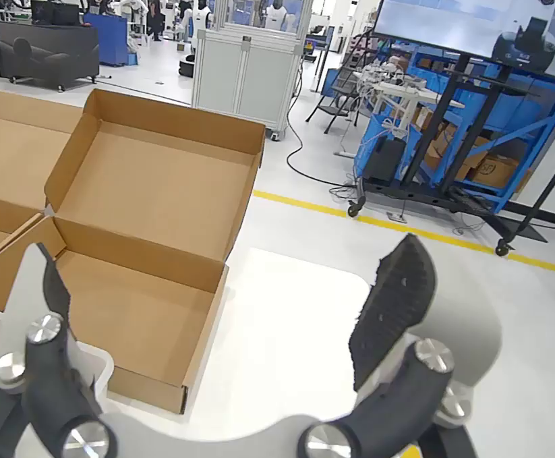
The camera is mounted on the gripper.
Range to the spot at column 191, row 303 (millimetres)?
501 millimetres
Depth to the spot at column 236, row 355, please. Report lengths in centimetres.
45.4 centimetres
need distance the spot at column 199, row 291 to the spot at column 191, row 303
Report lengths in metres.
0.028 metres
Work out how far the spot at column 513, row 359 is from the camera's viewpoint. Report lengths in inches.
58.1 inches
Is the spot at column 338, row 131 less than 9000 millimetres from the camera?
yes
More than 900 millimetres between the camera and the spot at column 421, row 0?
yes
